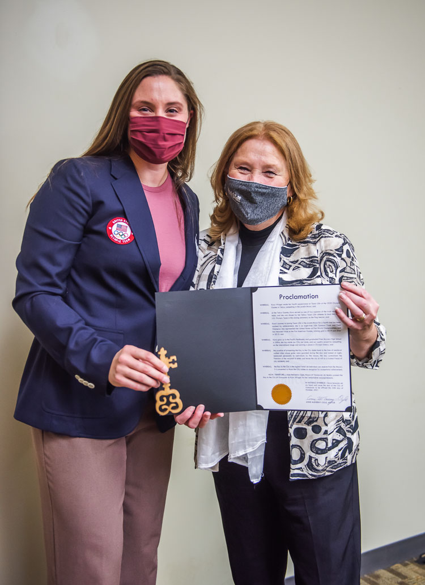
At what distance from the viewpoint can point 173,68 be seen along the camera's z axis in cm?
140

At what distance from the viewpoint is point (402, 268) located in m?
2.53

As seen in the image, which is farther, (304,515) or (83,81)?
(83,81)

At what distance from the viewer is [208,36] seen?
2.04 meters

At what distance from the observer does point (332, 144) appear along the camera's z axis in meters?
2.34

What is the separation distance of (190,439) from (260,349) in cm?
101

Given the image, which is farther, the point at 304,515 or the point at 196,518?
the point at 196,518

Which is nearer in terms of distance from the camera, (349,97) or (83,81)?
(83,81)

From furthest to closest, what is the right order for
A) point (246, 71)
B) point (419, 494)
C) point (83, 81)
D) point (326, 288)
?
1. point (419, 494)
2. point (246, 71)
3. point (83, 81)
4. point (326, 288)

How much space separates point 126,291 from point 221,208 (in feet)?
1.48

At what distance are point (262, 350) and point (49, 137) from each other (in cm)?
108

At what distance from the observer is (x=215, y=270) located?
150cm

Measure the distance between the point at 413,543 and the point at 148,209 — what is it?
90.4 inches

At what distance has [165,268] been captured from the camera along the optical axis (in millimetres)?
1410

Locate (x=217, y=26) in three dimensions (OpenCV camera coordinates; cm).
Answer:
(2, -107, 206)

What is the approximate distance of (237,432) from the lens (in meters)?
1.38

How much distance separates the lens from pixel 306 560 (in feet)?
4.64

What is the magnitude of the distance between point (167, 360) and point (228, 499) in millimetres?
558

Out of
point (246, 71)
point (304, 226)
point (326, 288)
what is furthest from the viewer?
point (246, 71)

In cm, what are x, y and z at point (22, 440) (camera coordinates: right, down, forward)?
(-66, 51, 177)

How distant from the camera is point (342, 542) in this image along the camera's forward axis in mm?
1399

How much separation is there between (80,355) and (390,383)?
1809mm

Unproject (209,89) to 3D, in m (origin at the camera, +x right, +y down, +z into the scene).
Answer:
(-0.01, -0.82, 2.07)
